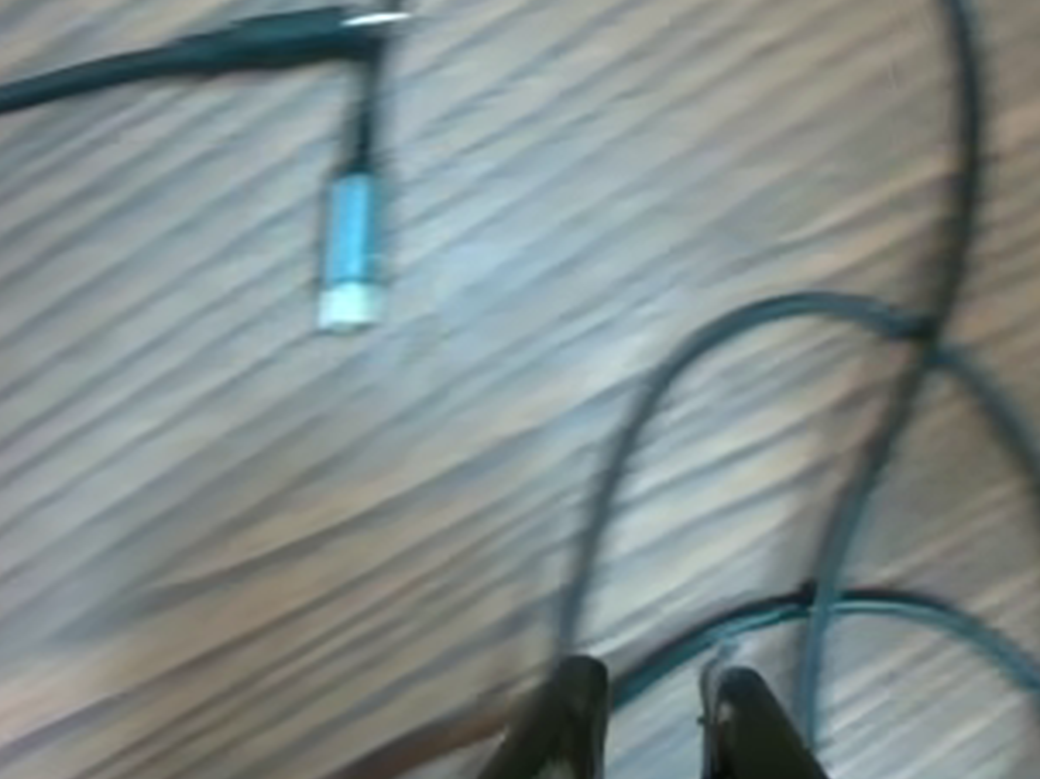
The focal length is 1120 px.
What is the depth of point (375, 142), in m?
0.219
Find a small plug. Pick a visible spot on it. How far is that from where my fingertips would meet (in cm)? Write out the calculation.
Where the fingertips would meet: pixel (662, 719), depth ≈ 9.5 cm
Small plug: pixel (351, 289), depth ≈ 21.1 cm
Ahead = object depth - fingertip depth = 21.1 - 9.5 = 11.6 cm
Right of the fingertips ≈ -6.0 cm
Down from the fingertips ≈ -4.0 cm
Total distance = √(ahead² + right² + down²) = √(11.6² + (-6.0)² + (-4.0)²) = 13.7 cm
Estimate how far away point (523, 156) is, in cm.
22.6
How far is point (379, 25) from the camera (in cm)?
22.1
